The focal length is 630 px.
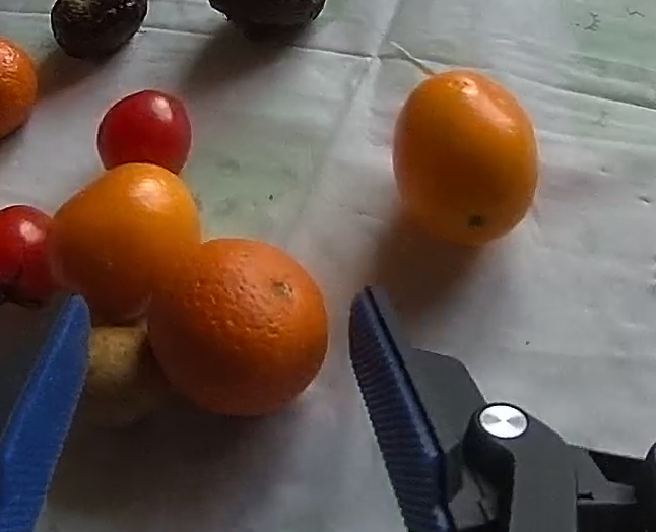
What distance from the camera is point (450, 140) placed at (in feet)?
0.455

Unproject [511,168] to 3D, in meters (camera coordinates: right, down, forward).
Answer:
(0.042, -0.021, 0.137)

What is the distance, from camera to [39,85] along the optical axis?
0.209m

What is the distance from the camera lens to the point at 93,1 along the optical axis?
199 mm

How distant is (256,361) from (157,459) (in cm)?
4.2

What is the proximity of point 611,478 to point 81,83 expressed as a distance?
207 millimetres

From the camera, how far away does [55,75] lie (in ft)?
0.693

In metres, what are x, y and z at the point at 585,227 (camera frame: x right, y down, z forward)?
(0.069, -0.007, 0.157)

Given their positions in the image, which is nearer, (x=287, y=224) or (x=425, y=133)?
(x=425, y=133)

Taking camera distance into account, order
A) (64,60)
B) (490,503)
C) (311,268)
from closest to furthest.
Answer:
(490,503) < (311,268) < (64,60)

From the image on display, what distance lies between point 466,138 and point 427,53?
7.2cm

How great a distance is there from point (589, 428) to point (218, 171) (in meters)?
0.124

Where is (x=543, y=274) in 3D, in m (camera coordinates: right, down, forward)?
(0.055, 0.004, 0.152)

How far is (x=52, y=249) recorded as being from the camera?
13.7 centimetres

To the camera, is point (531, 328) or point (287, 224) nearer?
point (531, 328)

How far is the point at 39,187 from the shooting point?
0.602 feet

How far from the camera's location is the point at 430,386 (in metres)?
0.094

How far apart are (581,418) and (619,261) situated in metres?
0.043

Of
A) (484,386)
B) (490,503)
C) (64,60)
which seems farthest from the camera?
(64,60)

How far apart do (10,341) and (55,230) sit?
0.139 feet

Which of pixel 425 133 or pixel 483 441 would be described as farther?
pixel 425 133

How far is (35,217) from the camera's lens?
0.504 ft

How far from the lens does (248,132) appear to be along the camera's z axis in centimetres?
18.7
